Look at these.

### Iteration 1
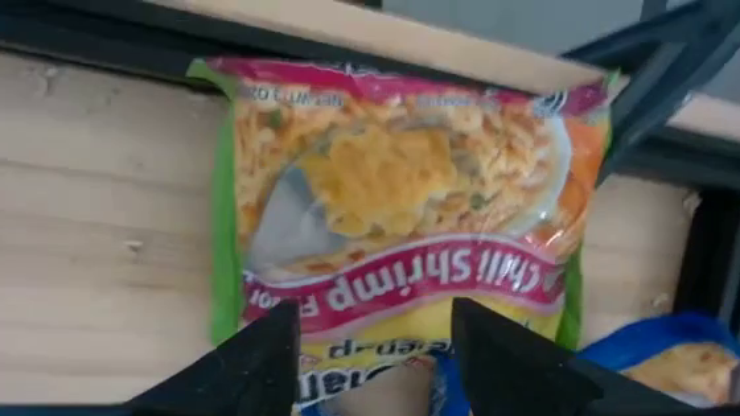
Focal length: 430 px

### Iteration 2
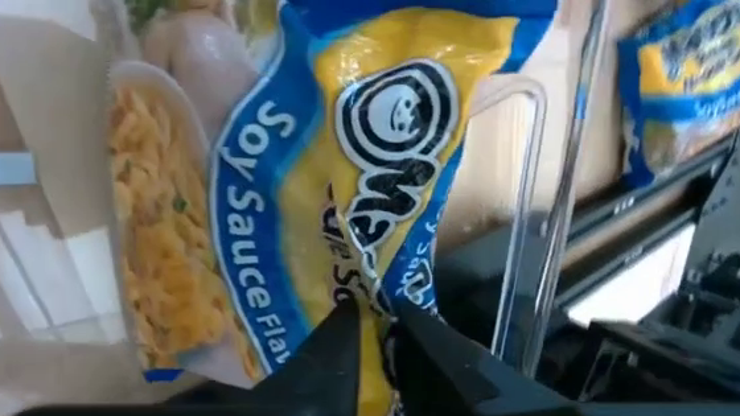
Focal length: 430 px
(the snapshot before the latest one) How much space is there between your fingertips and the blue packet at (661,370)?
around 11.0 centimeters
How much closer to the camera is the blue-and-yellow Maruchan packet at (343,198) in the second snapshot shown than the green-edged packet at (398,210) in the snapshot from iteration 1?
2.8 centimeters
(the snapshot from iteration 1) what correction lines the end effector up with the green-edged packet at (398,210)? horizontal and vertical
right by 0.5 centimeters and up by 2.3 centimeters
